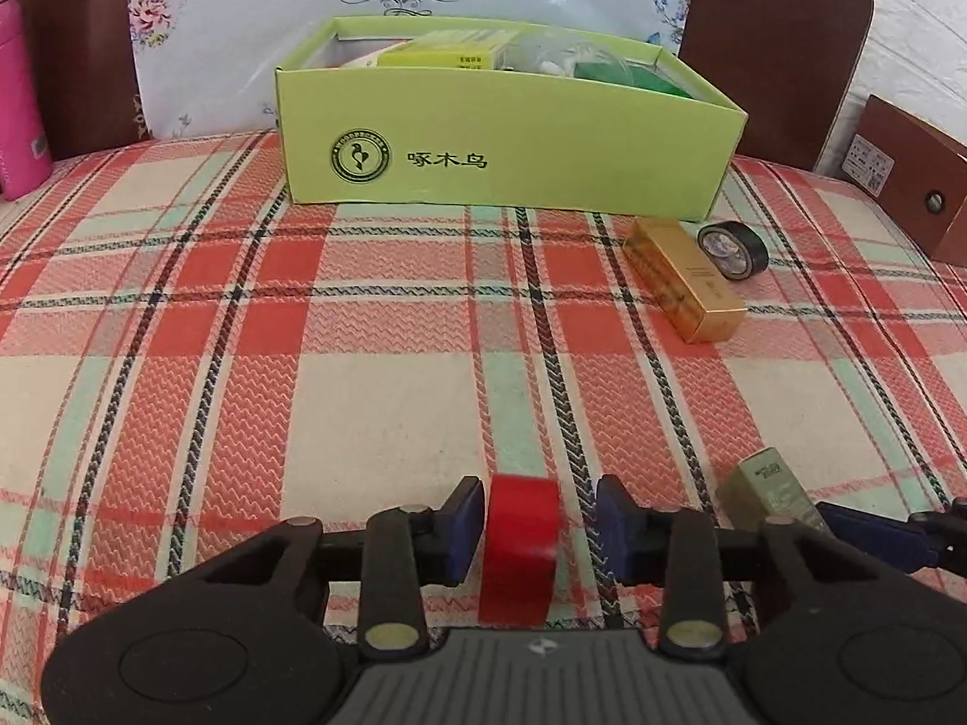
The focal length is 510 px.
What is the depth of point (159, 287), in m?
0.22
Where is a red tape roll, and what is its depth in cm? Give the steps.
Location: (523, 506)
Edge pixels: (484, 548), (556, 554)
Size in pixels = sqrt((556 - 484)^2 + (554 - 548)^2) = 72 px
Actual size ≈ 1.8 cm
Distance from the camera = focal length * actual size / size in pixels = 510 * 1.8 / 72 = 12.8 cm
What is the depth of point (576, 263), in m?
0.28
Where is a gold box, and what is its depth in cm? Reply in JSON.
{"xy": [699, 302], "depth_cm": 24.5}
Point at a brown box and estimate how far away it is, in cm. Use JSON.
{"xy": [956, 205], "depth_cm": 35.9}
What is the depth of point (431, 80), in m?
0.24
